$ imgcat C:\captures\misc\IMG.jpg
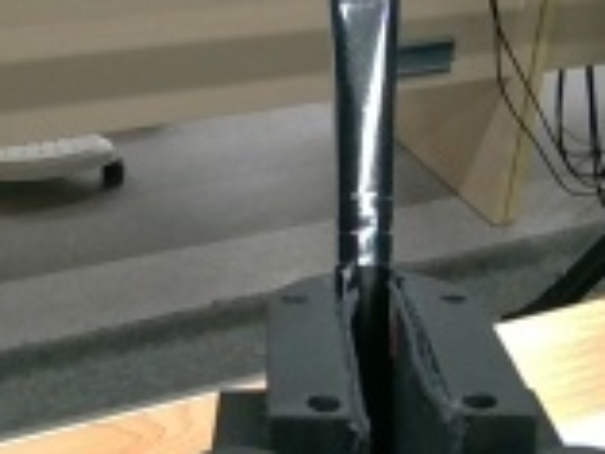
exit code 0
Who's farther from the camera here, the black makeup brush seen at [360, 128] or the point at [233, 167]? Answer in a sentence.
Of the black makeup brush seen at [360, 128] and the point at [233, 167], the more distant from the viewpoint is the point at [233, 167].
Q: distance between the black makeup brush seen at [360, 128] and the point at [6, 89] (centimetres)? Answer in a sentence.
In the real scene, the black makeup brush seen at [360, 128] and the point at [6, 89] are separated by 125 centimetres, point to point.
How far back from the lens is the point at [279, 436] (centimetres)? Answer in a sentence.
The distance from the camera to the point at [279, 436] comes out to 8 centimetres.
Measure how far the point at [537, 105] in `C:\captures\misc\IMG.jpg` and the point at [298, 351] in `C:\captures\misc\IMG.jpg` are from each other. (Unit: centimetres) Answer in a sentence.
The real-world distance between the point at [537, 105] in `C:\captures\misc\IMG.jpg` and the point at [298, 351] in `C:\captures\misc\IMG.jpg` is approximately 163 centimetres.
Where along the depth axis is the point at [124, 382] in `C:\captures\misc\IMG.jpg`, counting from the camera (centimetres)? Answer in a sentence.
From the lens, the point at [124, 382] in `C:\captures\misc\IMG.jpg` is about 131 centimetres away.
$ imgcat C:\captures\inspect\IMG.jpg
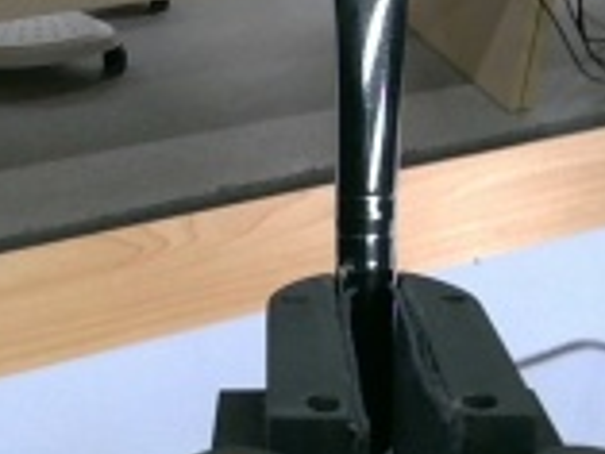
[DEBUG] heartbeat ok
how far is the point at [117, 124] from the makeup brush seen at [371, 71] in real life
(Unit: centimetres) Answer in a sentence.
The makeup brush seen at [371, 71] and the point at [117, 124] are 161 centimetres apart.
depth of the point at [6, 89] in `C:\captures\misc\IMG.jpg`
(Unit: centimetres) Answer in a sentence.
The z-distance from the camera to the point at [6, 89] in `C:\captures\misc\IMG.jpg` is 126 centimetres.
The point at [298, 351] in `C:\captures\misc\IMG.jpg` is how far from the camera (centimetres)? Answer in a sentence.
The camera is separated from the point at [298, 351] in `C:\captures\misc\IMG.jpg` by 9 centimetres.
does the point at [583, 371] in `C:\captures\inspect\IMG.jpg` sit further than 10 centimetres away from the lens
Yes.
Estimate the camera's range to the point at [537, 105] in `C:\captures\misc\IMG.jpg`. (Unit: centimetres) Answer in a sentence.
The estimated depth of the point at [537, 105] in `C:\captures\misc\IMG.jpg` from the camera is 164 centimetres.
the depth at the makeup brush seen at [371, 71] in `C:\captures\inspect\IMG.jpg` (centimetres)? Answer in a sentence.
In camera coordinates, the makeup brush seen at [371, 71] in `C:\captures\inspect\IMG.jpg` has a depth of 10 centimetres.
